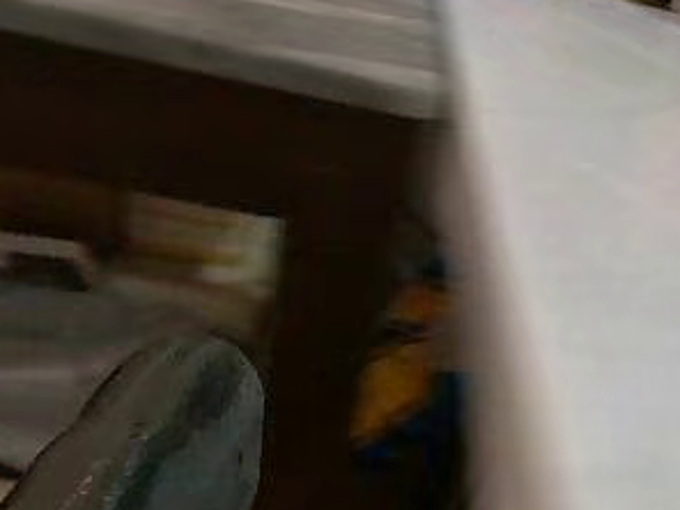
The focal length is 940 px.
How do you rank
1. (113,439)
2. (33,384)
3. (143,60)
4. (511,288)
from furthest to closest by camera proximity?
(33,384) > (143,60) > (511,288) > (113,439)

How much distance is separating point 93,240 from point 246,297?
0.545 ft

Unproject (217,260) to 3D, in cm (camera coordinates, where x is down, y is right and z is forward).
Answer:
(0.8, -13.2, 107.7)

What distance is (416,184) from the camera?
0.449m

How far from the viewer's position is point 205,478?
0.085 m

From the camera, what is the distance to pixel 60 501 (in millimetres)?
71

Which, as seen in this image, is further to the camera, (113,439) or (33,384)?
(33,384)

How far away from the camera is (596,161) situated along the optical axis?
39.7 cm

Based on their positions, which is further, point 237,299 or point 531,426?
point 237,299

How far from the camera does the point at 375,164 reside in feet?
1.461

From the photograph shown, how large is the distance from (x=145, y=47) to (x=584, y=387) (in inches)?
10.17

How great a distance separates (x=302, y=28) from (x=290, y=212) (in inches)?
3.39

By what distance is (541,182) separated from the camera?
0.363m

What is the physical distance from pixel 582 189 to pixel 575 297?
9.3 cm

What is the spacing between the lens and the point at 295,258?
1.599 ft

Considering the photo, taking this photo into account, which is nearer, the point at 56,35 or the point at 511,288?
the point at 511,288

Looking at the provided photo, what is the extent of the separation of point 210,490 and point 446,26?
0.486 meters

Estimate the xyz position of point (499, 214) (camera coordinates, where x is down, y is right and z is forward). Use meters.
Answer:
(-0.015, 0.057, 0.332)

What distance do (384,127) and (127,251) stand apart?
0.664 m

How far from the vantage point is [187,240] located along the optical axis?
1047 mm

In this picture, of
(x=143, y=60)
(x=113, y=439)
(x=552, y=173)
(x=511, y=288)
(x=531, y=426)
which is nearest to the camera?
(x=113, y=439)

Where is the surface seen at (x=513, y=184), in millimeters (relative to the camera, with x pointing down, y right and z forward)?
(-27, 66, 355)

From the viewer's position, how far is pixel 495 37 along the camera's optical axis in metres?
0.536
